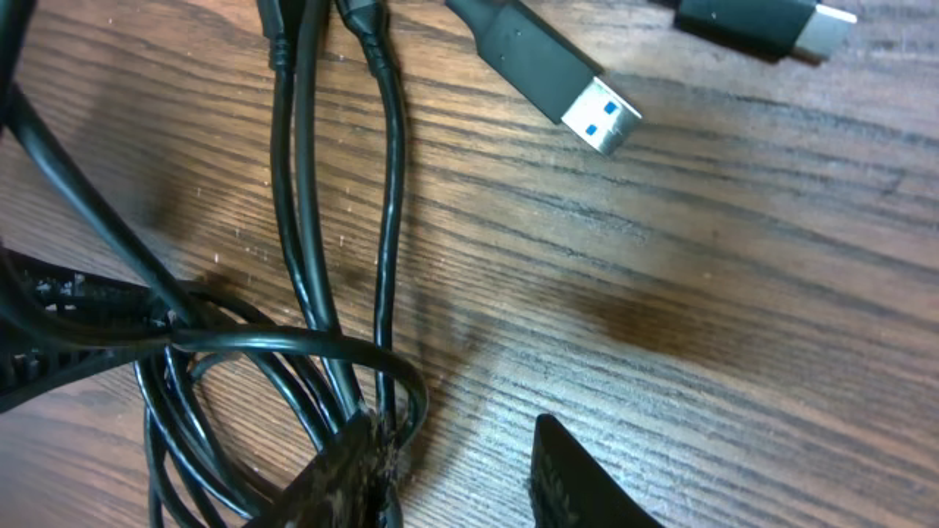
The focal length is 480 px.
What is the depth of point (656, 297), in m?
0.110
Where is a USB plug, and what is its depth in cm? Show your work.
Position in the image: (523, 49)
Endpoints: (518, 89), (562, 38)
Size in the image = sqrt((562 - 518)^2 + (89 - 38)^2) = 67 px
Physical size ≈ 1.4 cm
Distance from the camera = focal length * physical size / size in the image = 480 * 1.4 / 67 = 10.0 cm
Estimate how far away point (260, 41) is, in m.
0.138
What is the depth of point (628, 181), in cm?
10.7
